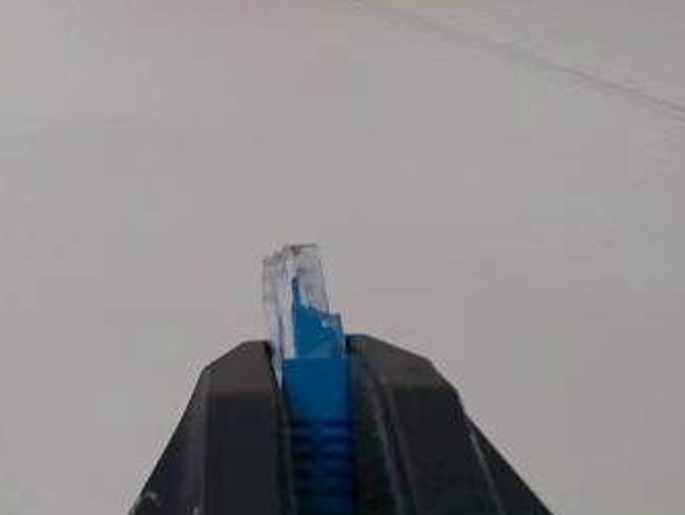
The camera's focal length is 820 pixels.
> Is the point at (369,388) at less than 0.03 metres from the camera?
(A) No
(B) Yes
(A)
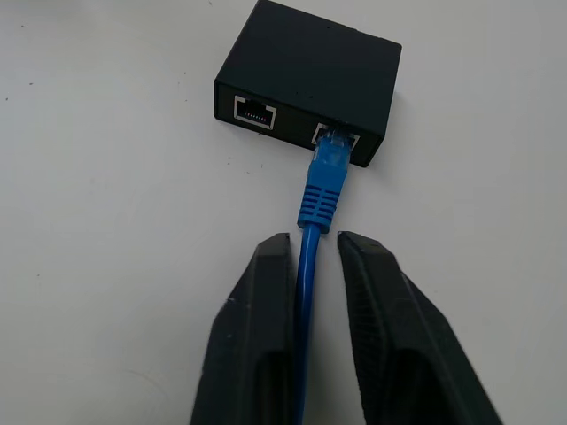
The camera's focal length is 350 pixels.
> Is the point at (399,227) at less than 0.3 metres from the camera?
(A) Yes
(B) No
(A)
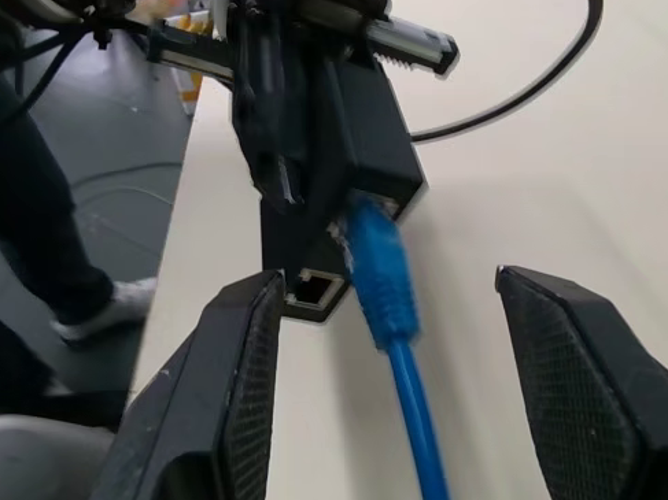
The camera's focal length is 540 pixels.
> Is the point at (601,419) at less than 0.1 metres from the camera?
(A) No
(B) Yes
(B)
